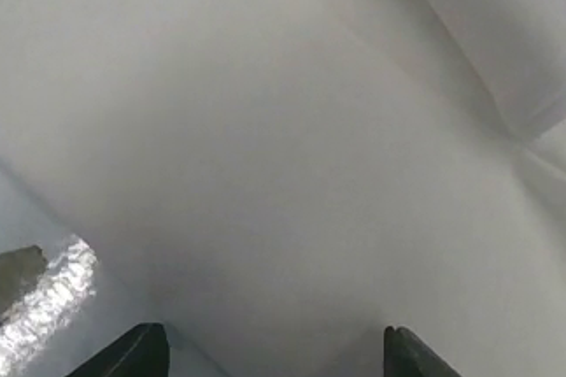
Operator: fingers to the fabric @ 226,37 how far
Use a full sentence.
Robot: Right now, the fabric @ 226,37 is 6.7 centimeters from the gripper tips.
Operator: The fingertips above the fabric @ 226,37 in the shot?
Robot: No.
